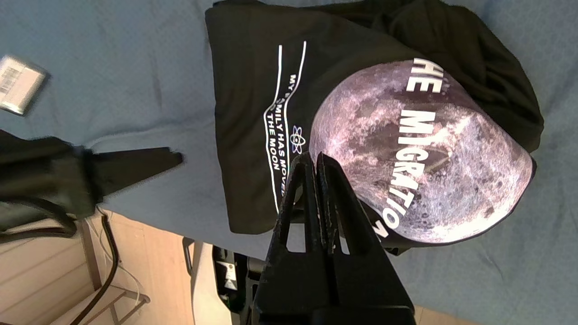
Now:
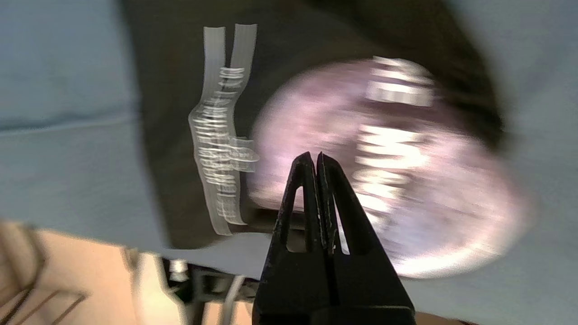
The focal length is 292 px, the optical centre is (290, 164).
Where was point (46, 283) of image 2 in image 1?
[119, 283]
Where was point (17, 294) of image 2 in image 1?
[94, 291]
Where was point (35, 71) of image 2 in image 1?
[145, 88]
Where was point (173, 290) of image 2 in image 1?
[224, 298]
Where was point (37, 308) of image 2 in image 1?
[110, 304]
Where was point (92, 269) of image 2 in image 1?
[156, 273]
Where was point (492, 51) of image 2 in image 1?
[518, 57]
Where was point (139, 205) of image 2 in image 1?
[209, 196]
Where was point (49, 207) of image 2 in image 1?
[141, 197]
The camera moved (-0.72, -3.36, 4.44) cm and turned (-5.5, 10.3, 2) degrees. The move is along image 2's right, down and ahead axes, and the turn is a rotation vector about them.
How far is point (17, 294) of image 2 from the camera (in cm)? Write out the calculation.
Match in image 1: (94, 291)
Lens distortion: small
Without the rotation = (94, 291) rotated by (5.5, -10.3, -2) degrees = (22, 283)
Parallax in y = 283 - 294 = -11 px
Pixels from centre = 283 - 164 = 119 px
Depth = (focal length × move down - pixels from centre × move ahead) / parallax = (292 × (-3.36) - 119 × 4.44) / (-11) = (-981.12 - 528.36) / (-11) = -1509.48 / (-11) = 137.2 cm
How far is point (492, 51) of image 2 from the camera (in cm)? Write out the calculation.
Match in image 1: (518, 57)
Lens distortion: small
Without the rotation = (518, 57) rotated by (5.5, -10.3, -2) degrees = (446, 32)
Parallax in x = 446 - 492 = -46 px
Pixels from centre = 446 - 290 = 156 px
Depth = (focal length × move right - pixels from centre × move ahead) / parallax = (292 × (-0.72) - 156 × 4.44) / (-46) = (-210.24 - 692.64) / (-46) = -902.88 / (-46) = 19.6 cm
